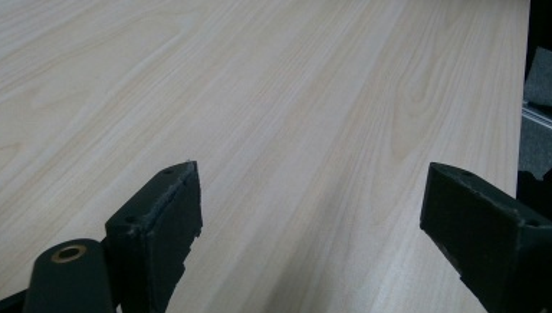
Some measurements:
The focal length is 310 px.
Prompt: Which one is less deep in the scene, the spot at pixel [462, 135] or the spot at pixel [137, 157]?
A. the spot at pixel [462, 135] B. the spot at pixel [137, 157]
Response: B

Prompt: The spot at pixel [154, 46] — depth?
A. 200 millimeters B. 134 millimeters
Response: A

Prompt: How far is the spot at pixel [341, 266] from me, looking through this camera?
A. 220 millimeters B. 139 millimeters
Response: B

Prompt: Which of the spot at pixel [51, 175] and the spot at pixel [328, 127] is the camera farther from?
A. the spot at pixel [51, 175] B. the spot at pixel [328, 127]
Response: B

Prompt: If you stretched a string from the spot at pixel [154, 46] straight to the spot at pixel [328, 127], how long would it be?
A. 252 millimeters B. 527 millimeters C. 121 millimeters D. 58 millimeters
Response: C

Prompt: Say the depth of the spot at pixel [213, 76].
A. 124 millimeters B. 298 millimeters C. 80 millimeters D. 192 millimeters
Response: D

